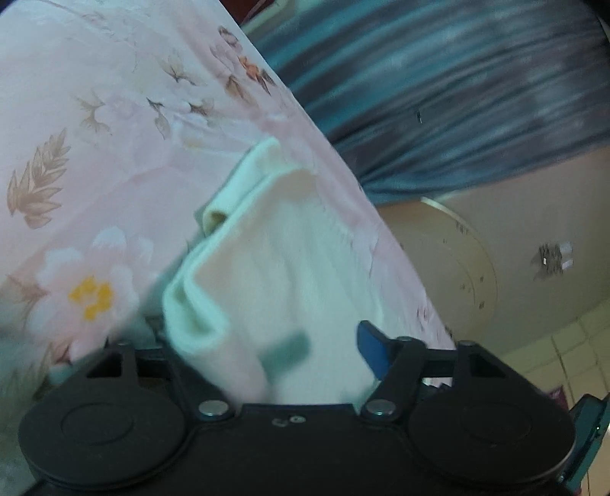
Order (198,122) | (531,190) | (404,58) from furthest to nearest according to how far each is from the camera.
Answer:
(531,190) > (404,58) > (198,122)

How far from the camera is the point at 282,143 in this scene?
30.8 centimetres

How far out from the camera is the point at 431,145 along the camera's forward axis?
139.1 cm

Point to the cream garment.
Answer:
(274, 282)

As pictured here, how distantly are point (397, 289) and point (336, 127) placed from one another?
1195 mm

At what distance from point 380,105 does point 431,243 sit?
94.1 centimetres

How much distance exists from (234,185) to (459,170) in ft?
5.389

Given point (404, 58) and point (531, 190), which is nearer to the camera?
point (404, 58)

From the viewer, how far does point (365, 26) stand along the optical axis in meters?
1.062

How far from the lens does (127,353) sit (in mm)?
80

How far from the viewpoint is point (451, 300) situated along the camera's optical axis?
6.390 feet

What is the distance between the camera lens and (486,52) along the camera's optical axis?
3.148 ft

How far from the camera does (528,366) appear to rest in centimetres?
195.7

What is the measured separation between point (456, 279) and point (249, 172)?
6.685ft

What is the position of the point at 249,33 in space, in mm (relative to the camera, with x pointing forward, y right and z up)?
(1203, -270, 1259)

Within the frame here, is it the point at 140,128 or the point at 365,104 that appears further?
the point at 365,104

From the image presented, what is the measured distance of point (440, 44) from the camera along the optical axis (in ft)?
3.383

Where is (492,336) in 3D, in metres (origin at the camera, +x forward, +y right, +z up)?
(2.119, 1.813, -0.724)
